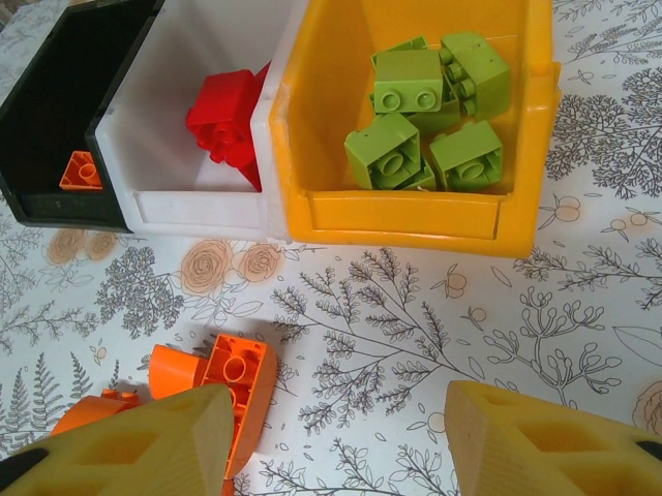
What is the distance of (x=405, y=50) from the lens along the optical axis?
0.676 feet

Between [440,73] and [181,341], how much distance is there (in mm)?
211

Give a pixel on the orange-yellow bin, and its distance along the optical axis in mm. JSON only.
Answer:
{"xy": [402, 223], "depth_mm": 192}

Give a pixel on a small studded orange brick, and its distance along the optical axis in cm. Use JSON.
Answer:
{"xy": [80, 169], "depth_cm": 30.1}

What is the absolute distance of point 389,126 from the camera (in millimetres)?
193

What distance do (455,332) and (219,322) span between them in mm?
139

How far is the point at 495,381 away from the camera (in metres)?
0.184

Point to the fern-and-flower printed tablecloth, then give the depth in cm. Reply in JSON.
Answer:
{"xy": [434, 309], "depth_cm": 20.8}

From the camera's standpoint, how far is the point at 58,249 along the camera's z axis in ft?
1.081

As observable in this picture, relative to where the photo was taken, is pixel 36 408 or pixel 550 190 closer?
pixel 550 190

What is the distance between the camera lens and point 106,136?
23.7cm

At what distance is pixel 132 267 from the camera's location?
292 millimetres

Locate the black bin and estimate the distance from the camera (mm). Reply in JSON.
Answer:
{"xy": [52, 114], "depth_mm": 319}

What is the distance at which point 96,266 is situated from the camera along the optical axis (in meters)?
0.306

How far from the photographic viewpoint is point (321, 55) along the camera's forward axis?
0.218 m

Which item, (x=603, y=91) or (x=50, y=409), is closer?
(x=603, y=91)

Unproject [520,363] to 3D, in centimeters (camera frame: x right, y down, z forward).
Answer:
(8.6, 5.3, 18.4)

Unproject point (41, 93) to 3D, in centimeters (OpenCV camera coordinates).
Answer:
(-22.8, -12.0, 31.1)

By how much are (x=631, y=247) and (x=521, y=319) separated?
62mm

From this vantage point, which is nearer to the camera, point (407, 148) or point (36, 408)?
point (407, 148)

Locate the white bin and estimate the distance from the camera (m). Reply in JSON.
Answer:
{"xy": [197, 207], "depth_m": 0.238}

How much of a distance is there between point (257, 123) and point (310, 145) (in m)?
0.030
